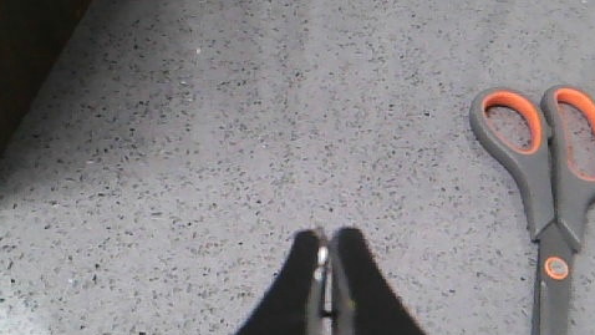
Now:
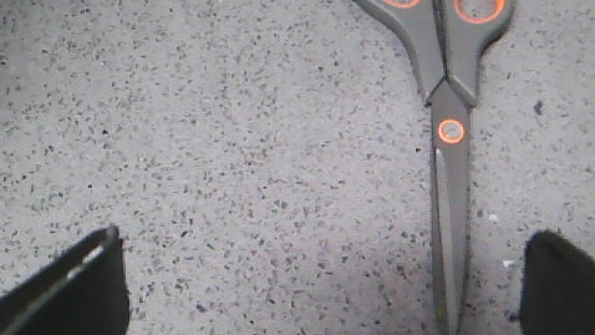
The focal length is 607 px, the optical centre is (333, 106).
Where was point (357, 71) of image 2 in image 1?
[474, 198]
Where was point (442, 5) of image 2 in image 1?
[556, 158]
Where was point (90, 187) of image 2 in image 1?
[240, 244]
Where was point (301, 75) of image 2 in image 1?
[426, 191]
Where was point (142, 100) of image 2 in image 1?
[291, 182]
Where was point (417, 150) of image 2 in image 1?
[522, 279]
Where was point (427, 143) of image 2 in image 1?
[532, 275]
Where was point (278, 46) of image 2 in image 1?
[408, 163]
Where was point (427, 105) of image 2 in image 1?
[535, 241]
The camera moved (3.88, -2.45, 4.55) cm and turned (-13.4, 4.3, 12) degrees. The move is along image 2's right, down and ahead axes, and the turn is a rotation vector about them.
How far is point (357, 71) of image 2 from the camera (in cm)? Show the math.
Same point in image 1: (474, 198)
Lens distortion: small
With the camera's turn undone = (474, 198) rotated by (13.4, -4.3, -12) degrees = (428, 30)
Shift in x = 428 − 357 = 71 px
Pixels from centre = 428 − 333 = 95 px
Depth = (focal length × move right − pixels from centre × move ahead) ÷ shift = (607 × 3.88 − 95 × 4.55) ÷ 71 = (2355.16 − 432.25) ÷ 71 = 1922.91 ÷ 71 = 27.1 cm
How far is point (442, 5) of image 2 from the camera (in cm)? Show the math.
Same point in image 1: (556, 158)
Lens distortion: small
With the camera's turn undone = (556, 158) rotated by (13.4, -4.3, -12) degrees = (500, -26)
Shift in x = 500 − 442 = 58 px
Pixels from centre = 500 − 333 = 167 px
Depth = (focal length × move right − pixels from centre × move ahead) ÷ shift = (607 × 3.88 − 167 × 4.55) ÷ 58 = (2355.16 − 759.85) ÷ 58 = 1595.31 ÷ 58 = 27.5 cm
